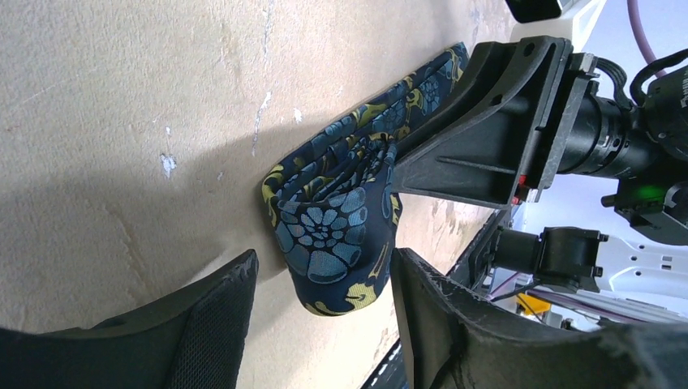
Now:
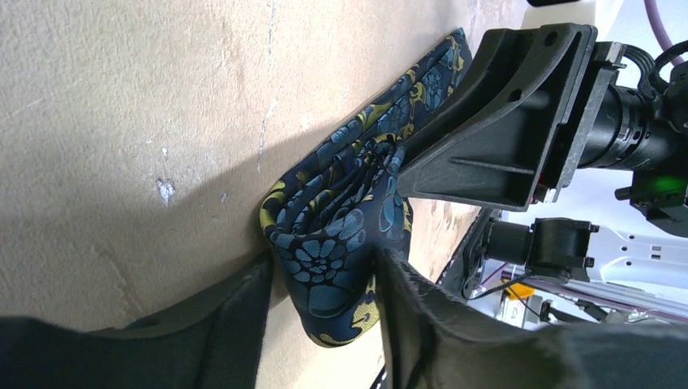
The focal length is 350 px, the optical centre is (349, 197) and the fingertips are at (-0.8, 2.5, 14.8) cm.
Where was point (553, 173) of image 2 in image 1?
[535, 175]
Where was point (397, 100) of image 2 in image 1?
[393, 103]
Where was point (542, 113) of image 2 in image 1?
[522, 118]
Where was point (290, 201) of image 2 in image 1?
[286, 183]
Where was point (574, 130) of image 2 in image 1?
[553, 134]
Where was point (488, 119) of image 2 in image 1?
[472, 121]
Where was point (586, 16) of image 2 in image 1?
[564, 30]
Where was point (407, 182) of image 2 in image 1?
[396, 178]
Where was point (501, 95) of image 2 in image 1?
[485, 100]
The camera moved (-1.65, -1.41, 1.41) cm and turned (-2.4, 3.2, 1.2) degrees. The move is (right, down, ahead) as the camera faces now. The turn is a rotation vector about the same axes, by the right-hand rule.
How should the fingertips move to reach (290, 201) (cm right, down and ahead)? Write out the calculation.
Same point in image 1: (286, 183)
Lens distortion: small
Without the rotation = (286, 183) rotated by (2.4, -3.2, -1.2) degrees = (265, 170)
Shift in y = 170 - 201 = -31 px
Pixels from centre = 170 - 197 = -27 px
Depth = (focal length * move down - pixels from centre * move ahead) / shift = (350 * (-1.41) - (-27) * 1.41) / (-31) = (-493.5 - (-38.07)) / (-31) = -455.43 / (-31) = 14.7 cm
Right of the camera = (x - centre x) * depth / focal length = (290 - 349) * 14.7 / 350 = -2.5 cm
Down from the camera = (y - centre y) * depth / focal length = (201 - 197) * 14.7 / 350 = 0.2 cm
From the fingertips = (right, down, depth) - fingertips = (-2.5, 0.2, 14.7) - (-0.8, 2.5, 14.8) = (-1.7, -2.3, -0.1) cm
Is that point where the fingertips would close? no
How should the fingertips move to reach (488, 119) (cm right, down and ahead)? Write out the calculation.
Same point in image 1: (472, 121)
Lens distortion: small
Without the rotation = (472, 121) rotated by (2.4, -3.2, -1.2) degrees = (450, 105)
Shift in x = 450 - 488 = -38 px
Pixels from centre = 450 - 349 = 101 px
Depth = (focal length * move right - pixels from centre * move ahead) / shift = (350 * (-1.65) - 101 * 1.41) / (-38) = (-577.5 - 142.41) / (-38) = -719.91 / (-38) = 18.9 cm
Right of the camera = (x - centre x) * depth / focal length = (488 - 349) * 18.9 / 350 = 7.5 cm
Down from the camera = (y - centre y) * depth / focal length = (119 - 197) * 18.9 / 350 = -4.2 cm
From the fingertips = (right, down, depth) - fingertips = (7.5, -4.2, 18.9) - (-0.8, 2.5, 14.8) = (8.3, -6.7, 4.1) cm
Is that point where the fingertips would close? no
